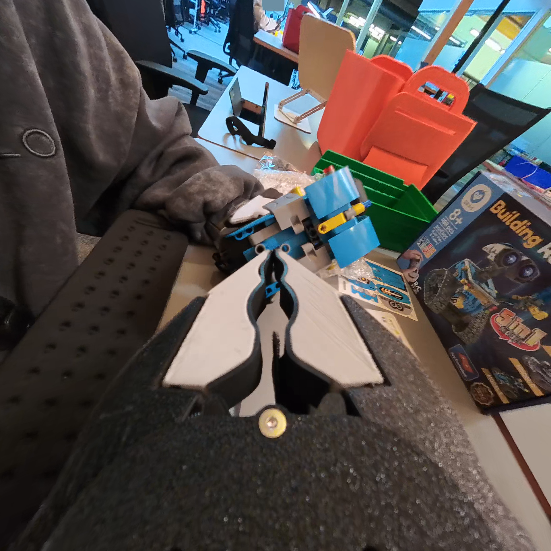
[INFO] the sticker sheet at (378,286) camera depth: 467 mm
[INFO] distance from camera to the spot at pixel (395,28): 4958 mm
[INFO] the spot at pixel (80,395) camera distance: 189 mm
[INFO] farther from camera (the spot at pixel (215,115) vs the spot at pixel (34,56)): The spot at pixel (215,115)
